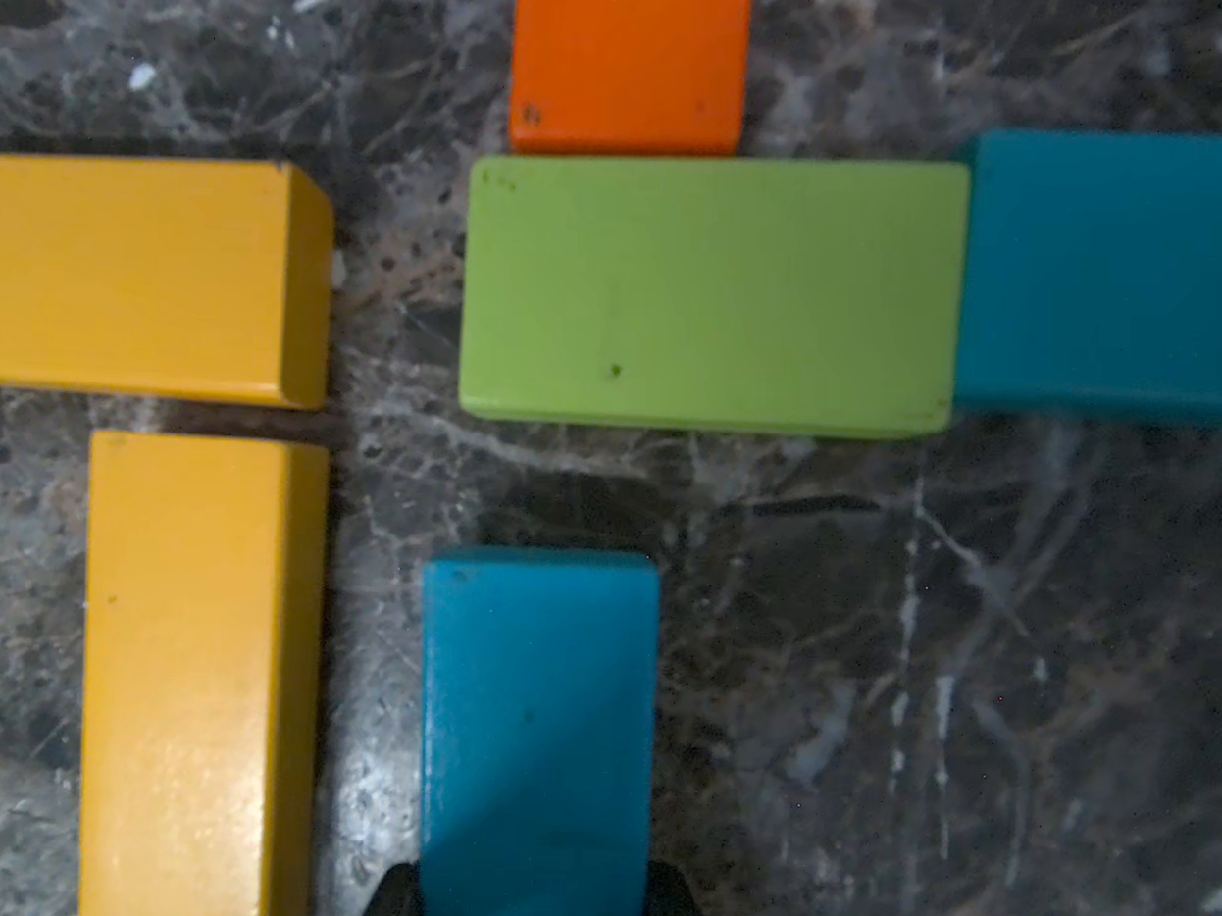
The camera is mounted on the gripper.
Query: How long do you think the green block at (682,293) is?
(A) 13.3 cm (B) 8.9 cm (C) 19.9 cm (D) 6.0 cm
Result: D
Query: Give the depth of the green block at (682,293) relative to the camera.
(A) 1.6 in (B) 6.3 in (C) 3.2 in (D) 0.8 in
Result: C
